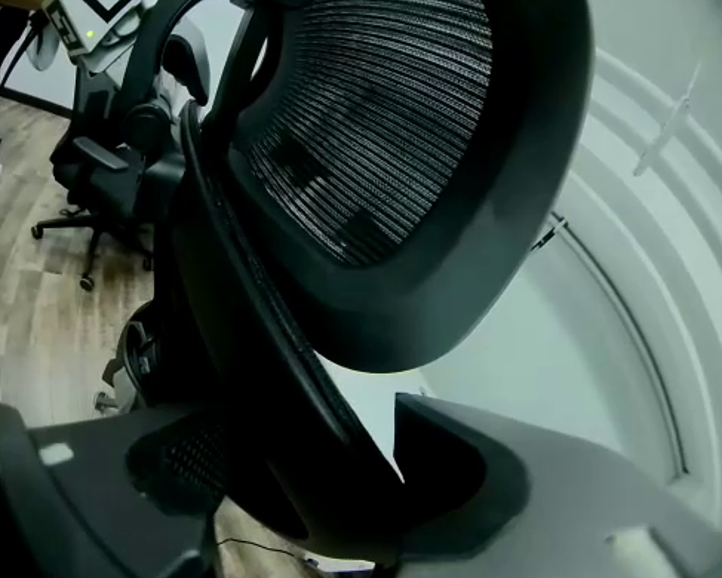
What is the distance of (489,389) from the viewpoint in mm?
1022

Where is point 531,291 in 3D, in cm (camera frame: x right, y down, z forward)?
(84.3, 0.9, 100.0)

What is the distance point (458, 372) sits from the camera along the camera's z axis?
1108 mm

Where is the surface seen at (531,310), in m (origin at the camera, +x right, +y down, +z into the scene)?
(0.836, 0.101, 0.988)

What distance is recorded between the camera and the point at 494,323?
1.065m

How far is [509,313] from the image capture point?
1037mm

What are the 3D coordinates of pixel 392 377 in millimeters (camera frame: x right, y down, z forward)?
(104, 282, 696)

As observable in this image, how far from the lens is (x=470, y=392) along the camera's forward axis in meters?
1.062

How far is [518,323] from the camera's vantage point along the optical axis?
3.313 feet

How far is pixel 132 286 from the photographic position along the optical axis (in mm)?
766

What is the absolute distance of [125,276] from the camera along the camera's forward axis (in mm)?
748

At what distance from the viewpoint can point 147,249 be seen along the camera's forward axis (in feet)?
2.942
